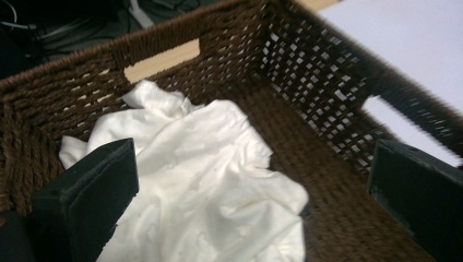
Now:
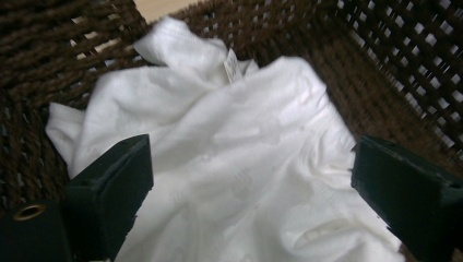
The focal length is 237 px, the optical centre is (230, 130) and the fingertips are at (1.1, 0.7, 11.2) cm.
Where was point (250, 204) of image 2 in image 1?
[202, 195]
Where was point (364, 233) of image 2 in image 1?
[270, 200]
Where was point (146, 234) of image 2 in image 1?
[130, 217]
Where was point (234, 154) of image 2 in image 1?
[189, 163]
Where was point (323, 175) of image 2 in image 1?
[248, 171]
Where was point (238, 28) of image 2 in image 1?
[192, 84]
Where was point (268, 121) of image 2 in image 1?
[209, 139]
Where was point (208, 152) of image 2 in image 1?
[171, 162]
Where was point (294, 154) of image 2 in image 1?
[228, 160]
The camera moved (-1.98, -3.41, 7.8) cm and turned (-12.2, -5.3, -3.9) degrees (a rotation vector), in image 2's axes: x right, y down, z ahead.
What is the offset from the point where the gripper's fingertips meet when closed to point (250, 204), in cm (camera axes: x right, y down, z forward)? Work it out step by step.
Same point in image 1: (202, 195)
Lens distortion: small
Corrected for the turn = (202, 195) rotated by (12.2, 5.3, 3.9) degrees = (222, 142)
Shift in y = 142 - 204 = -62 px
Pixels from centre = 142 - 130 = 12 px
Depth = (focal length × move down - pixels from centre × move ahead) / shift = (237 × (-3.41) - 12 × 7.8) / (-62) = (-808.17 - 93.6) / (-62) = -901.77 / (-62) = 14.5 cm
Right of the camera = (x - centre x) × depth / focal length = (250 - 230) × 14.5 / 237 = 1.2 cm
Down from the camera = (y - centre y) × depth / focal length = (204 - 130) × 14.5 / 237 = 4.5 cm
From the fingertips = (right, down, depth) - fingertips = (1.2, 4.5, 14.5) - (1.1, 0.7, 11.2) = (0.1, 3.8, 3.3) cm
Between the fingers? no
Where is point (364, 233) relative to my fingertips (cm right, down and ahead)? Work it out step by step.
Same point in image 1: (270, 200)
Lens distortion: small
Corrected for the turn = (270, 200) rotated by (12.2, 5.3, 3.9) degrees = (288, 152)
Shift in y = 152 - 233 = -81 px
Pixels from centre = 152 - 130 = 22 px
Depth = (focal length × move down - pixels from centre × move ahead) / shift = (237 × (-3.41) - 22 × 7.8) / (-81) = (-808.17 - 171.6) / (-81) = -979.77 / (-81) = 12.1 cm
Right of the camera = (x - centre x) × depth / focal length = (364 - 230) × 12.1 / 237 = 6.8 cm
Down from the camera = (y - centre y) × depth / focal length = (233 - 130) × 12.1 / 237 = 5.3 cm
From the fingertips = (right, down, depth) - fingertips = (6.8, 5.3, 12.1) - (1.1, 0.7, 11.2) = (5.7, 4.6, 0.9) cm
Between the fingers? no
